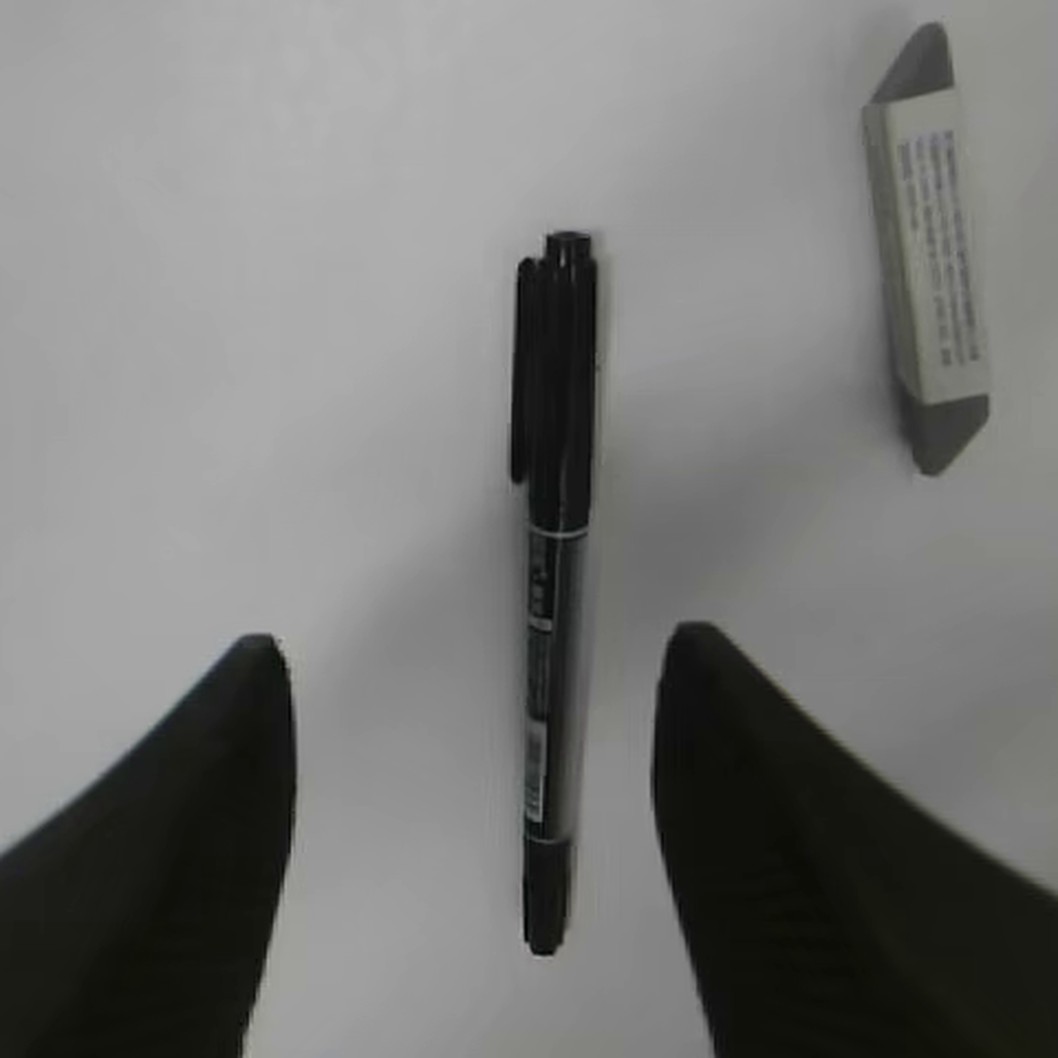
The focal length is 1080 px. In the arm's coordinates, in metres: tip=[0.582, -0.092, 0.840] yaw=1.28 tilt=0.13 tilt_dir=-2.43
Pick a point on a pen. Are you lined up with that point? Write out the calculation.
Pen: at (554, 358)
Going straight down, the gripper lands at: (512, 502)
Error right in the image ≈ 0.007 m
Error up in the image ≈ 0.027 m
Image right, in the arm's axes = (cos(yaw), sin(yaw)) = (cos(1.28), sin(1.28)) = (0.287, 0.958)
Image up, in the arm's axes = (-sin(yaw), cos(yaw)) = (-0.958, 0.287)
Move = error right × image right + error up × image up = 0.007 × (0.287, 0.958) + 0.027 × (-0.958, 0.287) = (-0.024, 0.014) m
Goal = tip + move = (0.582, -0.092) + (-0.024, 0.014) = (0.558, -0.078) m
Distance to move = √((-0.024)² + 0.014²) = 0.028 m
Lined up (within 0.02 m)? 0.028 ≥ 0.02, so no
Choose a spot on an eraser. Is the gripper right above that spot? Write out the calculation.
Eraser: at (915, 142)
Going straight down, the gripper lands at: (512, 502)
Error right in the image ≈ 0.054 m
Error up in the image ≈ 0.059 m
Image right, in the arm's axes = (cos(yaw), sin(yaw)) = (cos(1.28), sin(1.28)) = (0.287, 0.958)
Image up, in the arm's axes = (-sin(yaw), cos(yaw)) = (-0.958, 0.287)
Move = error right × image right + error up × image up = 0.054 × (0.287, 0.958) + 0.059 × (-0.958, 0.287) = (-0.041, 0.069) m
Goal = tip + move = (0.582, -0.092) + (-0.041, 0.069) = (0.541, -0.023) m
Distance to move = √((-0.041)² + 0.069²) = 0.080 m
Lined up (within 0.02 m)? 0.080 ≥ 0.02, so no
